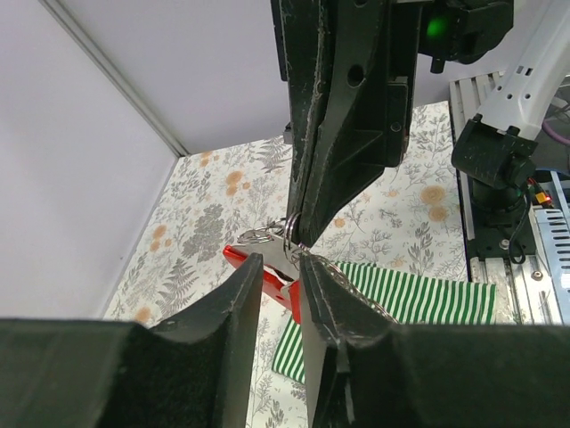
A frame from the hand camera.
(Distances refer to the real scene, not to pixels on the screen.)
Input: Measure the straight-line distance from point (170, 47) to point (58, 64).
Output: 236mm.
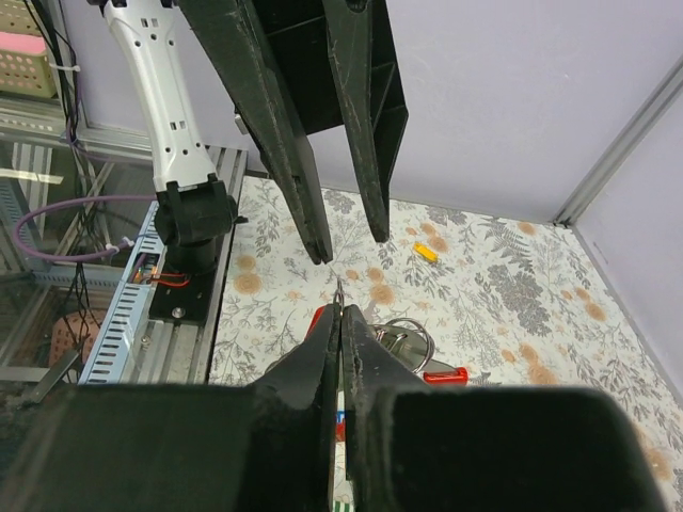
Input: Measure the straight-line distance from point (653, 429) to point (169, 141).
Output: 753mm.
